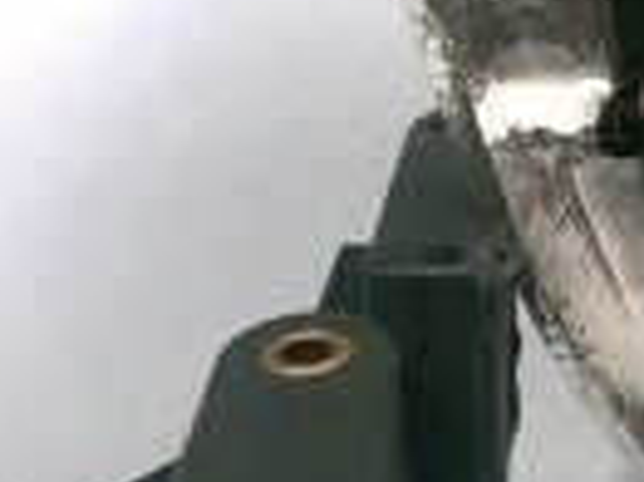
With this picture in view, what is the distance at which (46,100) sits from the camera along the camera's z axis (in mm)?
199

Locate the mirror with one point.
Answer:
(572, 90)

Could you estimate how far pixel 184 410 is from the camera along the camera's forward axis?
16.1 centimetres

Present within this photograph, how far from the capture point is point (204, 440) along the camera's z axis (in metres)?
0.071

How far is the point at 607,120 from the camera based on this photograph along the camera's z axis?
86 mm

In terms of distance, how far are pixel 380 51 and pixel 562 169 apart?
0.415ft

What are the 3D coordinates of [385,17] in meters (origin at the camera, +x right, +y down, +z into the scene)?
(0.014, -0.045, 0.217)

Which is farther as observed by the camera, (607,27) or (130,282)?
(130,282)

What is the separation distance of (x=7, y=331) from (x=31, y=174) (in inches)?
1.22

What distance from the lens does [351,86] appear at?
20.4 centimetres

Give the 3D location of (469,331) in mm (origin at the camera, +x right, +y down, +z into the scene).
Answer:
(12, 7, 82)

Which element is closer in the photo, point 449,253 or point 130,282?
point 449,253

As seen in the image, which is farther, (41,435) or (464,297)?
(41,435)

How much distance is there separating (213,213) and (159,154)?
0.016 metres

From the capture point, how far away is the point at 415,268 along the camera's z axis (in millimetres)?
82

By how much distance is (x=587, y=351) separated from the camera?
0.314 feet

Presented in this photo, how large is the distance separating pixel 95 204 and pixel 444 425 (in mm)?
111

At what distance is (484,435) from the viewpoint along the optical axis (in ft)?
0.279
